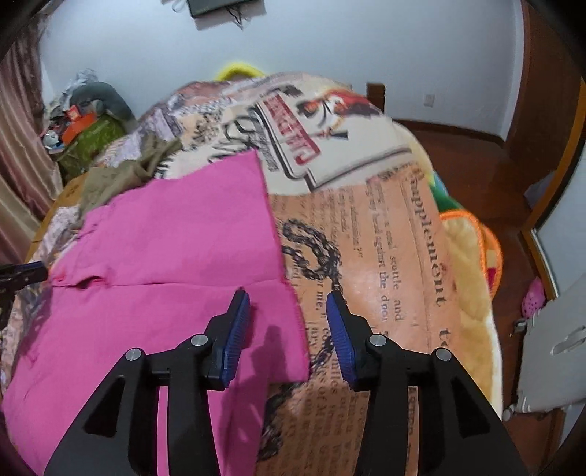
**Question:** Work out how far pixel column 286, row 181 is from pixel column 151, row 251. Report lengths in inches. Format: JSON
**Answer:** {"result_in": 7.1}

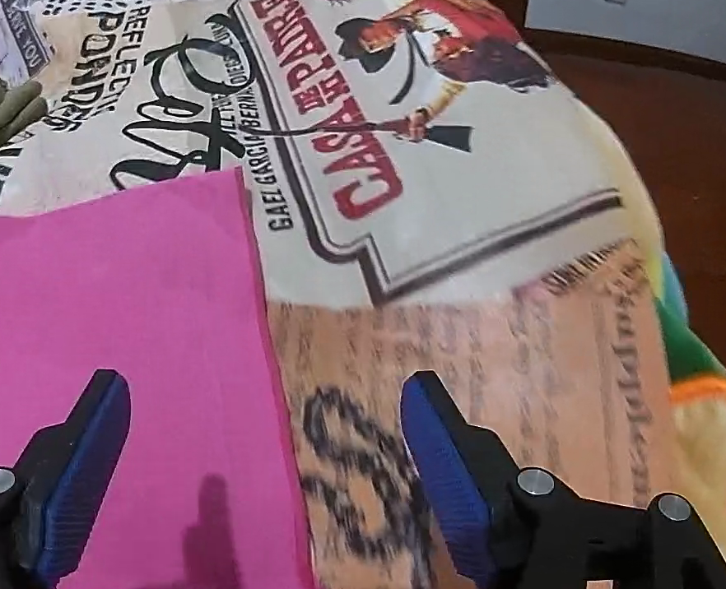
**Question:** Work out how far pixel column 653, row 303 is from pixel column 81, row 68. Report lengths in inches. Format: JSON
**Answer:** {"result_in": 19.0}

